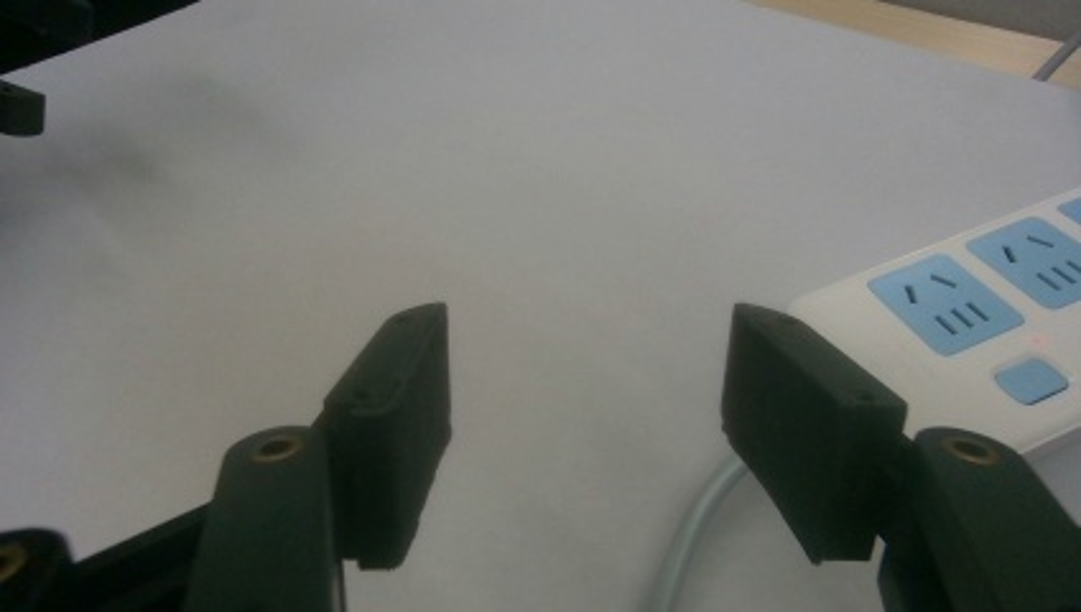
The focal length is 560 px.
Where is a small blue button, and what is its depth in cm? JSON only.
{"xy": [1028, 381], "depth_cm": 16.0}
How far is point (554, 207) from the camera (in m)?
0.268
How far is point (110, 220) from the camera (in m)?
0.288
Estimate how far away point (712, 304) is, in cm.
22.4
